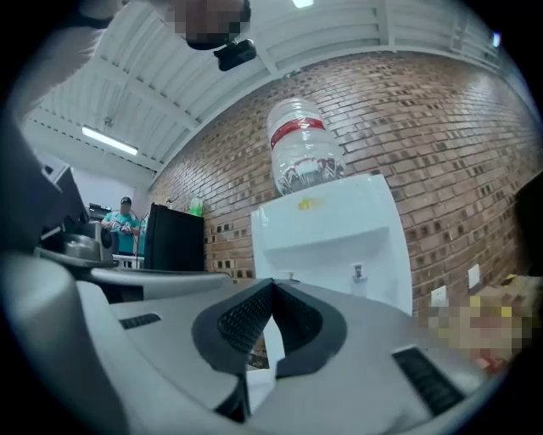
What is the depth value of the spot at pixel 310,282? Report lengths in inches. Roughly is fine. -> It's about 9 in away.
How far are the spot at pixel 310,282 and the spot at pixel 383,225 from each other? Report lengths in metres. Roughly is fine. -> Roughly 0.17 m in a straight line.
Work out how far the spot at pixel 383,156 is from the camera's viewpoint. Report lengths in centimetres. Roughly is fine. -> It's 46 cm away.
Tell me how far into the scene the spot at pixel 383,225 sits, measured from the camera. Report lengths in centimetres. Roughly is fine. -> Depth: 17 cm.
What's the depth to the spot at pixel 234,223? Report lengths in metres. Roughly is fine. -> Close to 0.79 m.
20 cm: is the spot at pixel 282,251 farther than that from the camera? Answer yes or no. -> yes
